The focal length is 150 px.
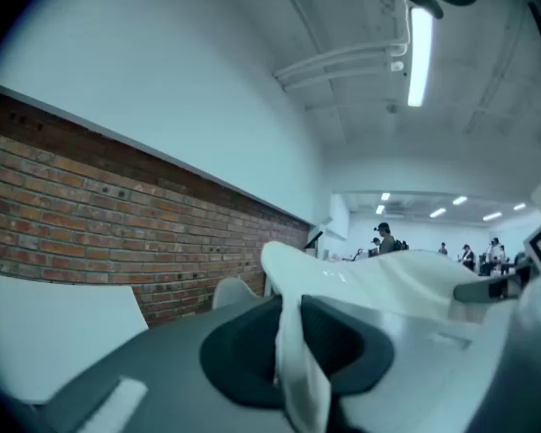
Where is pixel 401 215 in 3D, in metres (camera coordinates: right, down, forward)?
(5.324, -0.135, 4.712)

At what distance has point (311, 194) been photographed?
224.3cm

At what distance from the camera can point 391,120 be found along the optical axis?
1.777m

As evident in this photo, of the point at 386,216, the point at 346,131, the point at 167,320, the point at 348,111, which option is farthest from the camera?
the point at 386,216

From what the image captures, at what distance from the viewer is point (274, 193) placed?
142.1 cm

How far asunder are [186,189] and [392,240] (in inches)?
109.11

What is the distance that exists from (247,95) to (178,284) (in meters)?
1.463

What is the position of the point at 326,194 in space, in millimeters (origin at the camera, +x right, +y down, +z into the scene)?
(1030, -418, 2589)

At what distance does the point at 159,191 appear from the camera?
737mm

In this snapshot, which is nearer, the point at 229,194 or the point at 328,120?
the point at 229,194

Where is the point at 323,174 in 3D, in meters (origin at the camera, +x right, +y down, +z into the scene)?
(1.024, -0.826, 2.715)

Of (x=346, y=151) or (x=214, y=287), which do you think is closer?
(x=214, y=287)

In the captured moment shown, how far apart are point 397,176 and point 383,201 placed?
3701mm

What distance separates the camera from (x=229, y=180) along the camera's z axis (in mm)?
982

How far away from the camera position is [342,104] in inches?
67.31

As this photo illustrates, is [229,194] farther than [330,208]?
No

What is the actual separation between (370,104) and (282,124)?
1.434 metres

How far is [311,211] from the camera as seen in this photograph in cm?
225.7

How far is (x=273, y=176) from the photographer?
54.99 inches

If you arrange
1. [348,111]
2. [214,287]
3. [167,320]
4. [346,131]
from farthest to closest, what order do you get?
1. [346,131]
2. [348,111]
3. [214,287]
4. [167,320]

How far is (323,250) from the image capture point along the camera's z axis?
2.858 meters

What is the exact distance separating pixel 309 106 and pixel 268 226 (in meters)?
1.912

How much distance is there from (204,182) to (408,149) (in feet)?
10.315
